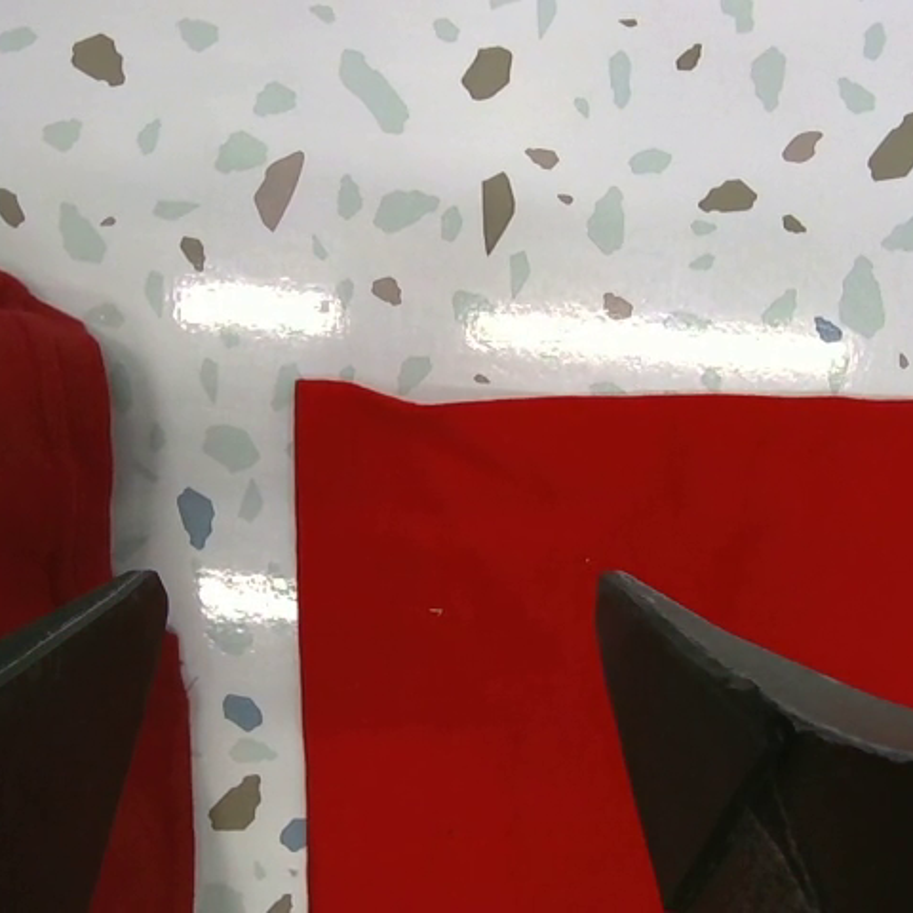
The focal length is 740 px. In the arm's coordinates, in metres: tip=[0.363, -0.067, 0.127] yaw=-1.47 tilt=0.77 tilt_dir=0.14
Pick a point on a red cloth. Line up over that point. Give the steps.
Red cloth: at (834, 531)
Where the gripper would land: (400, 509)
Offset right in the image ≈ 0.152 m
Offset up in the image ≈ -0.006 m
Image right, in the arm's axes = (cos(yaw), sin(yaw)) = (cos(-1.47), sin(-1.47)) = (0.101, -0.995)
Image up, in the arm's axes = (-sin(yaw), cos(yaw)) = (0.995, 0.101)
Move = offset right × image right + offset up × image up = 0.152 × (0.101, -0.995) + (-0.006) × (0.995, 0.101) = (0.009, -0.152) m
Goal = tip + move = (0.363, -0.067) + (0.009, -0.152) = (0.372, -0.219) m
Length of the move = √(0.009² + (-0.152)²) = 0.152 m
Lined up before moving (within 0.02 m)? 0.152 ≥ 0.02, so no
